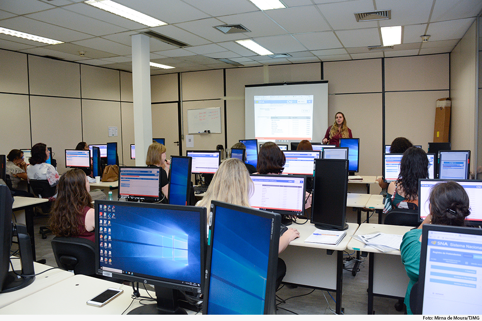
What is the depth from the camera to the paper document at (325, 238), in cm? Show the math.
Opposite edges: (304, 241), (346, 232)
True span parallel to the image plane ≈ 31.2 cm
Span in pixels = √((346 − 304)² + (241 − 232)²) = 43 px
Focal length ≈ 330 px
Distance from the camera = focal length × true span ÷ span in pixels = 330 × 31.2 ÷ 43 = 239.4 cm
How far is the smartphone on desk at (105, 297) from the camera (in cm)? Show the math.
Opposite edges: (86, 303), (123, 290)
True span parallel to the image plane ≈ 18.7 cm
Span in pixels = √((123 − 86)² + (303 − 290)²) = 39 px
Distance from the camera = focal length × true span ÷ span in pixels = 330 × 18.7 ÷ 39 = 158.2 cm
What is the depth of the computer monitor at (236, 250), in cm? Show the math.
Opposite edges: (243, 206), (238, 314)
True span parallel to the image plane ≈ 35.4 cm
Span in pixels = √((243 − 238)² + (314 − 206)²) = 108 px
Distance from the camera = focal length × true span ÷ span in pixels = 330 × 35.4 ÷ 108 = 108.2 cm
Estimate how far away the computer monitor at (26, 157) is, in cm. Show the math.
Opposite edges: (27, 148), (27, 164)
True span parallel to the image plane ≈ 30.8 cm
Span in pixels = 164 − 148 = 16 px
Distance from the camera = focal length × true span ÷ span in pixels = 330 × 30.8 ÷ 16 = 635.2 cm
